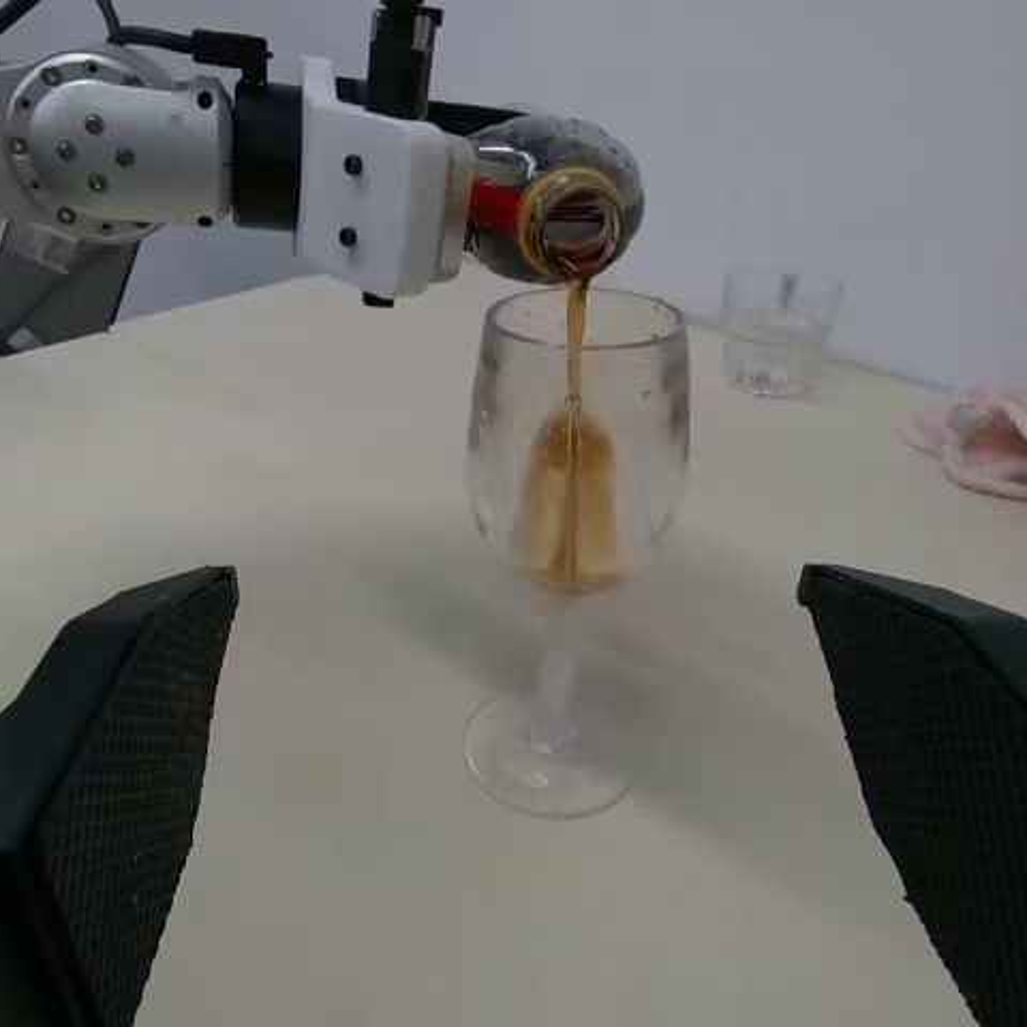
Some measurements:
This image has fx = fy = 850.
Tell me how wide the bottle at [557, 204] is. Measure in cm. The width of the bottle at [557, 204] is 5 cm.
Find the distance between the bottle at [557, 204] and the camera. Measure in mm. The bottle at [557, 204] lies at roughly 241 mm from the camera.
